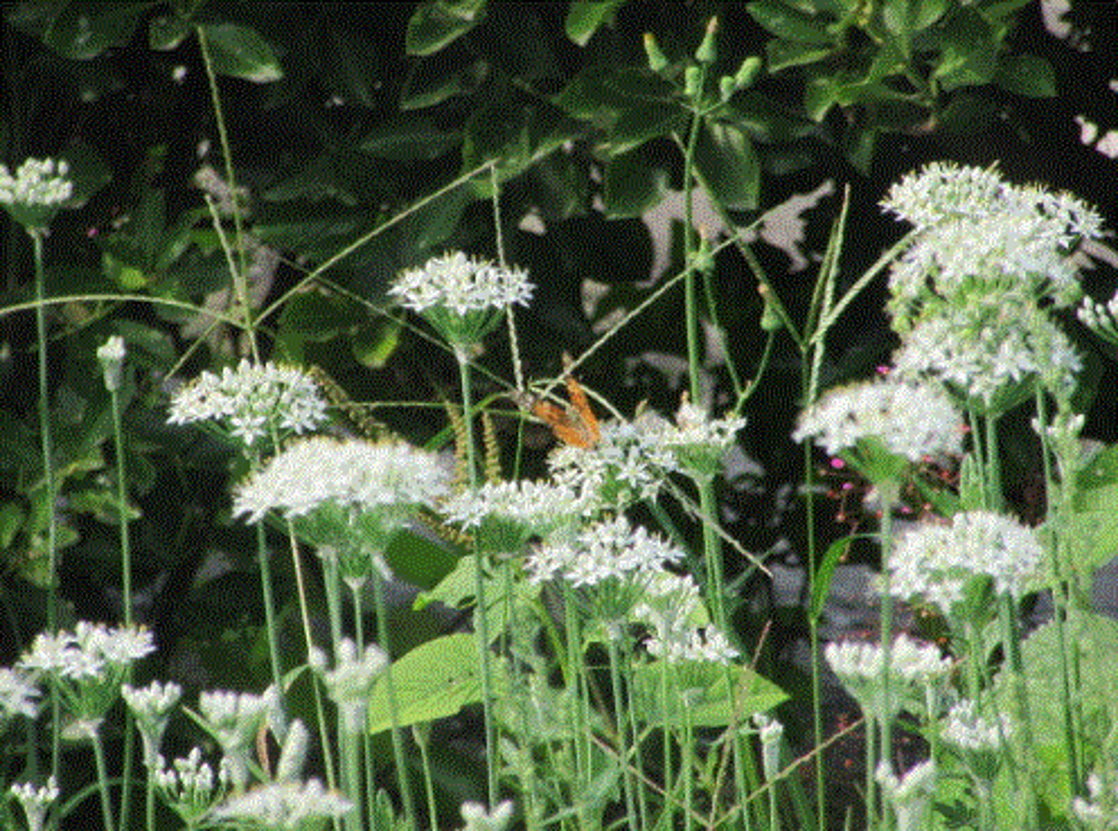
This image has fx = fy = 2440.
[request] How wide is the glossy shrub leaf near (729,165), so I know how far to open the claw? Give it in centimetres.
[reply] ~2.7 cm
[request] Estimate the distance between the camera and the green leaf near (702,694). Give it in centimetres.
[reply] ~83.1 cm
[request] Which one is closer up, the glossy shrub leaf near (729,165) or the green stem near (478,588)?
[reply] the green stem
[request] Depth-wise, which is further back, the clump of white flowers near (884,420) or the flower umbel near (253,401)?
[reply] the flower umbel
